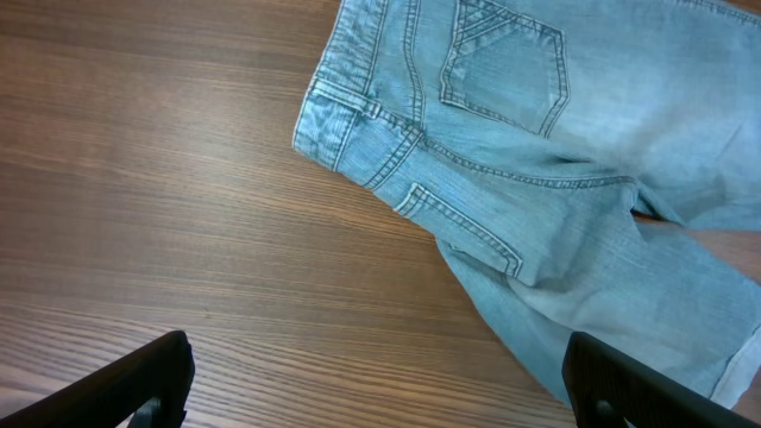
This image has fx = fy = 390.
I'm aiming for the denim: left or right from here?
right

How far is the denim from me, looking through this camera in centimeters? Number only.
36

